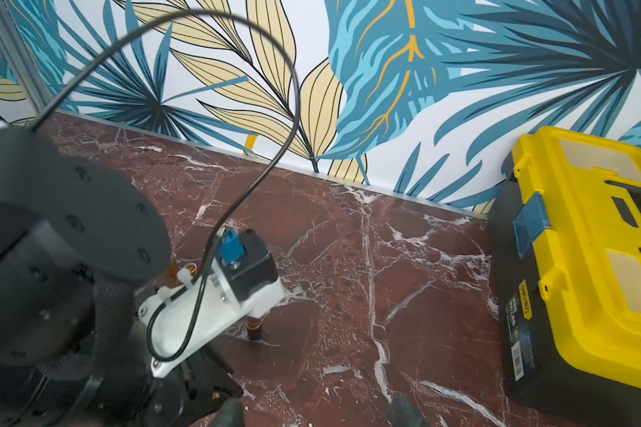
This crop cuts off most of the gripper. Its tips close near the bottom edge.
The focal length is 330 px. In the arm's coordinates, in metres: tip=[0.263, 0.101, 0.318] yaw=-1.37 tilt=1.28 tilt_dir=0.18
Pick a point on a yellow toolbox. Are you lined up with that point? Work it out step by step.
Yellow toolbox: at (615, 268)
Where the gripper would land, going straight down: below the image
Offset right in the image ≈ 0.301 m
Offset up in the image ≈ 0.175 m
Image right, in the arm's axes = (cos(yaw), sin(yaw)) = (cos(-1.37), sin(-1.37)) = (0.199, -0.980)
Image up, in the arm's axes = (-sin(yaw), cos(yaw)) = (0.980, 0.199)
Move = offset right × image right + offset up × image up = 0.301 × (0.199, -0.980) + 0.175 × (0.980, 0.199) = (0.231, -0.260) m
New position = tip + move = (0.263, 0.101) + (0.231, -0.260) = (0.494, -0.159) m
Length of the move = √(0.231² + (-0.260)²) = 0.348 m
Lined up (within 0.02 m)? 0.348 ≥ 0.02, so no
